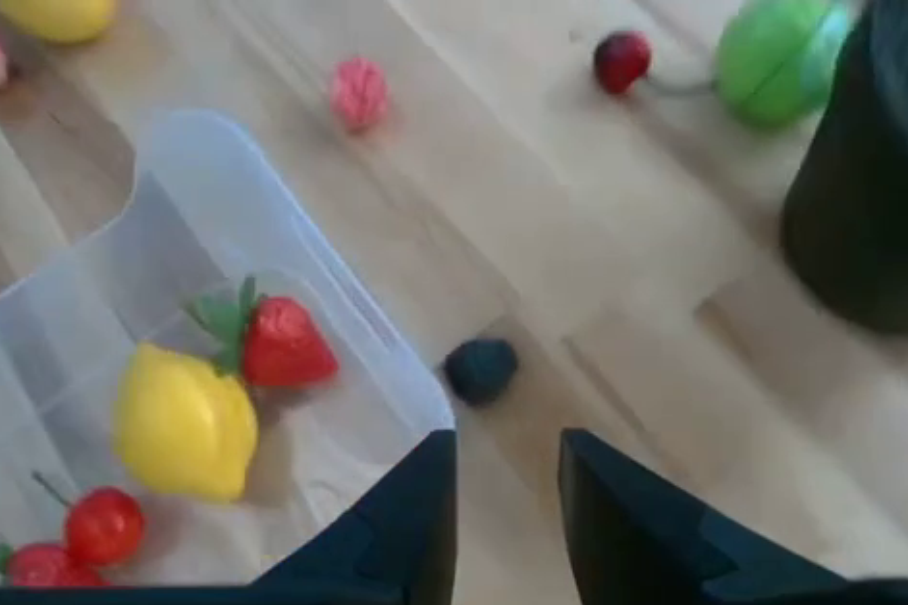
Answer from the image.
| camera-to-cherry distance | 0.21 m |
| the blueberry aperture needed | 0.03 m |
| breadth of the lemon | 0.05 m |
